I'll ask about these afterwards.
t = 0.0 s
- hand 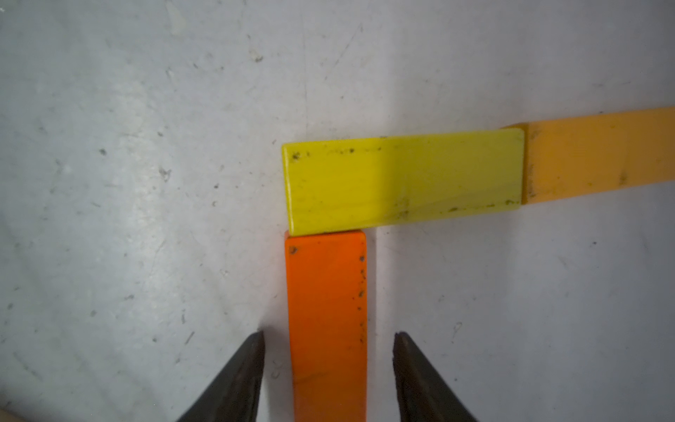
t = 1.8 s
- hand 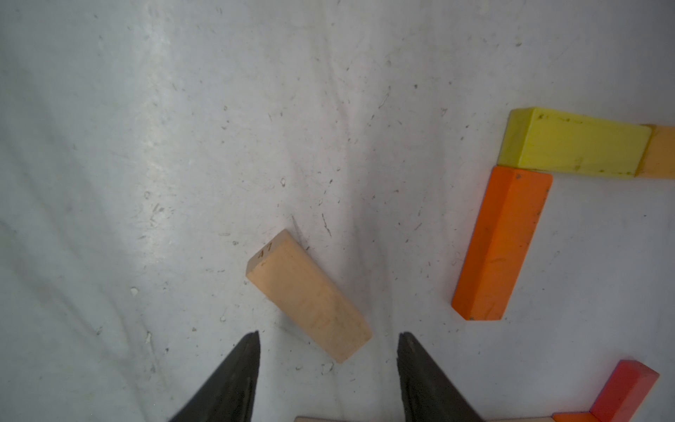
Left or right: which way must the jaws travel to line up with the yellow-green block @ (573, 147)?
right

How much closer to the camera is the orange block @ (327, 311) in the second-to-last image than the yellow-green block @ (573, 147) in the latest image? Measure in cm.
4.6

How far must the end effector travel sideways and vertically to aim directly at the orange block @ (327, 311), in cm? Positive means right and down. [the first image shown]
-0.1, -2.1

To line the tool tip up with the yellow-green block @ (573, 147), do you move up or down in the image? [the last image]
up

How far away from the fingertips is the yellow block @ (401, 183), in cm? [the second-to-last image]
6.6

